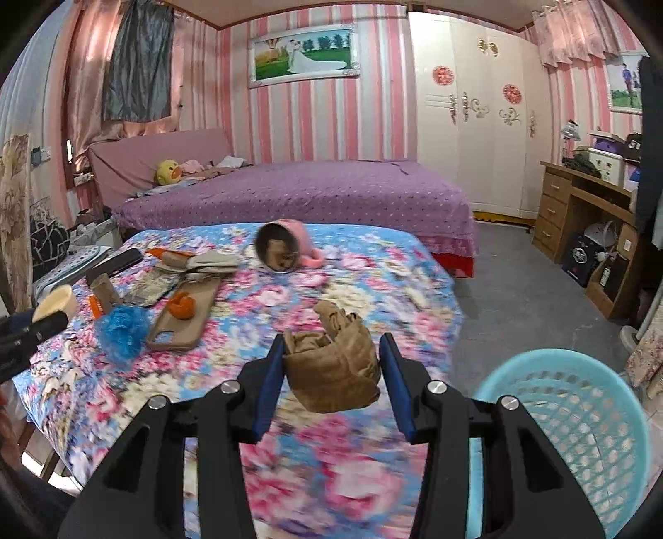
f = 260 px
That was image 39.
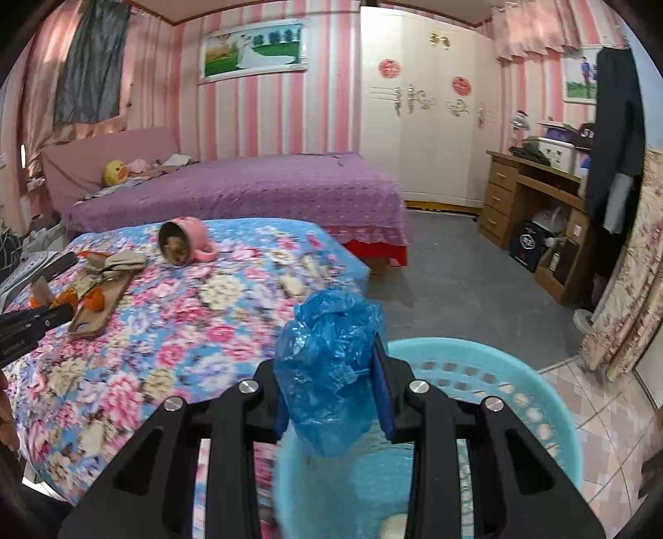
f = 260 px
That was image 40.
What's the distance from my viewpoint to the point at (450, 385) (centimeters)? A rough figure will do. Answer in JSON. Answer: {"result_cm": 23}
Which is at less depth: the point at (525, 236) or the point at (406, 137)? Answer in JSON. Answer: {"result": "point at (525, 236)"}
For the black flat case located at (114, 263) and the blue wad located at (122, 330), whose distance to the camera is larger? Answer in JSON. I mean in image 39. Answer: {"result": "black flat case"}
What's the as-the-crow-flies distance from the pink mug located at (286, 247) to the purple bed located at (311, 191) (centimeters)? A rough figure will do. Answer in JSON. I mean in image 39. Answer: {"result_cm": 74}
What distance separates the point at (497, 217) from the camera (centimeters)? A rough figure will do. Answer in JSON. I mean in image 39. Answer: {"result_cm": 215}
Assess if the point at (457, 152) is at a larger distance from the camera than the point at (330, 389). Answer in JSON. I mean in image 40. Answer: {"result": true}
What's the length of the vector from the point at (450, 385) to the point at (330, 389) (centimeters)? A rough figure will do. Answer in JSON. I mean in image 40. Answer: {"result_cm": 21}
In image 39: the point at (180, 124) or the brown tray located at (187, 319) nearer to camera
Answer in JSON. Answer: {"result": "brown tray located at (187, 319)"}
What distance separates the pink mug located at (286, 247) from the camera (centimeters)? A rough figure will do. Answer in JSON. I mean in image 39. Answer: {"result_cm": 36}
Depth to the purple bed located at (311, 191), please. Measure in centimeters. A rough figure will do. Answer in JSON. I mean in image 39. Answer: {"result_cm": 104}
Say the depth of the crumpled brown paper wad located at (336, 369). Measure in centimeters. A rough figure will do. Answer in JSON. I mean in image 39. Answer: {"result_cm": 10}
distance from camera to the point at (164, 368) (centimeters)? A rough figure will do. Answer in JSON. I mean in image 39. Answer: {"result_cm": 21}
